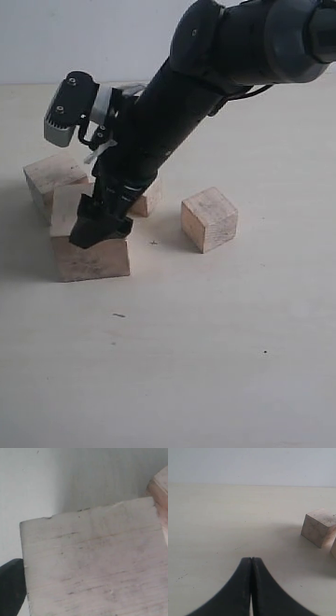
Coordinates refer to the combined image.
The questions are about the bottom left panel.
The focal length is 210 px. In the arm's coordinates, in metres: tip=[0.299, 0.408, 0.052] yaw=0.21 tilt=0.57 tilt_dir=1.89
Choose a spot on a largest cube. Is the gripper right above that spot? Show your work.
Largest cube: at (99, 567)
Going straight down, the gripper lands at: (110, 571)
Gap right in the picture ≈ -0.005 m
Gap up in the picture ≈ 0.003 m
Picture right, in the arm's axes = (cos(yaw), sin(yaw)) = (cos(0.21), sin(0.21)) = (0.978, 0.208)
Picture up, in the arm's axes = (-sin(yaw), cos(yaw)) = (-0.208, 0.978)
Move = gap right · picture right + gap up · picture up = -0.005 · (0.978, 0.208) + 0.003 · (-0.208, 0.978) = (-0.006, 0.002) m
Target = tip + move = (0.299, 0.408) + (-0.006, 0.002) = (0.293, 0.410) m
Length of the move = √((-0.006)² + 0.002²) = 0.006 m
Lined up (within 0.02 m)? 0.006 < 0.02, so yes
